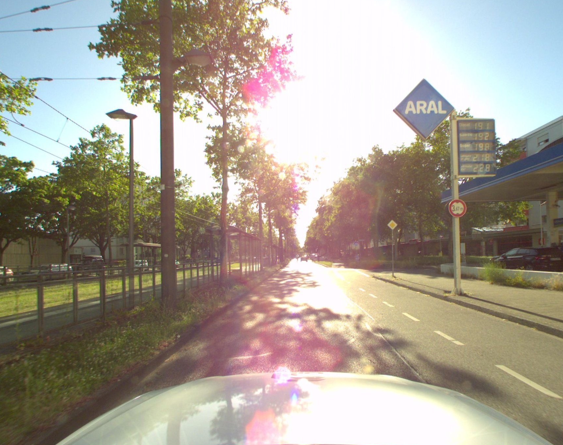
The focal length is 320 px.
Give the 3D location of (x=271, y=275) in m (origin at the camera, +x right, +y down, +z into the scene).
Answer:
(-0.73, 3.84, 22.83)

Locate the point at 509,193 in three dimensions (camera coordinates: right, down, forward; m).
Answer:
(13.62, -1.70, 18.71)

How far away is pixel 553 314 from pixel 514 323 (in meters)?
0.97

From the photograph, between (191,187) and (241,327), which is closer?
(241,327)

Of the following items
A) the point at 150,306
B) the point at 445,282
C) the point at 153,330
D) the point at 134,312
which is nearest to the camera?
the point at 153,330

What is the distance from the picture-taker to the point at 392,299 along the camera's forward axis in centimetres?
1020

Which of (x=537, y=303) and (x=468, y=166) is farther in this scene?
(x=468, y=166)

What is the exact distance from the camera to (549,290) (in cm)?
990

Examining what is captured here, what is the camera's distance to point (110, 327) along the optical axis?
5768mm

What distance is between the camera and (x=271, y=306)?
9493 mm

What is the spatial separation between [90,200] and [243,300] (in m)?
38.0

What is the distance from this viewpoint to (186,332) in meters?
5.86

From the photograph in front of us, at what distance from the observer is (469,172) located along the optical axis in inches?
418

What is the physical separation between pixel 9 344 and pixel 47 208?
122ft

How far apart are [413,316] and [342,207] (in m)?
43.0

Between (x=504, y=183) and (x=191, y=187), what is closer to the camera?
(x=504, y=183)

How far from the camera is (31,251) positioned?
44.3 m

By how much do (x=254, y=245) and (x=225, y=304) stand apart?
10989 millimetres

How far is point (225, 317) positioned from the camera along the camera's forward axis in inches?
303

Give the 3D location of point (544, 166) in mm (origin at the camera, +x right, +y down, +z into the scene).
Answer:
(10571, -2212, 12644)

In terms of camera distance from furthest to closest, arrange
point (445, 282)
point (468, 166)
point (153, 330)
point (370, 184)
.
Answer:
1. point (370, 184)
2. point (445, 282)
3. point (468, 166)
4. point (153, 330)

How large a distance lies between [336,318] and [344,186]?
46.2m

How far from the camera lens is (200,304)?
8.55 m
